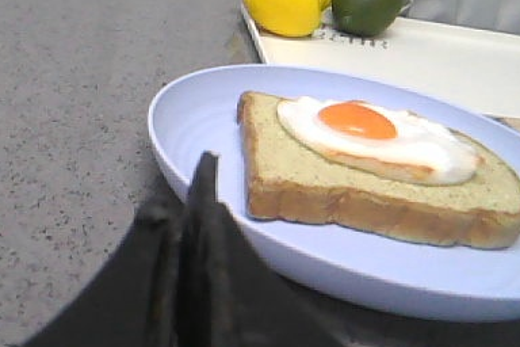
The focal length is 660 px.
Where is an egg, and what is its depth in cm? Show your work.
Position in the image: (396, 144)
Endpoints: (279, 120), (479, 160)
Apparent span = √((479 − 279)² + (160 − 120)²) = 204 px
True span ≈ 10.1 cm
Depth = focal length × true span ÷ apparent span = 660 × 10.1 ÷ 204 = 32.7 cm
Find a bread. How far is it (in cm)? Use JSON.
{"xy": [482, 212], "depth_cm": 30.7}
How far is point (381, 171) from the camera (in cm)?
31.6
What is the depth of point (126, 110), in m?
0.41
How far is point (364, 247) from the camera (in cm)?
30.1
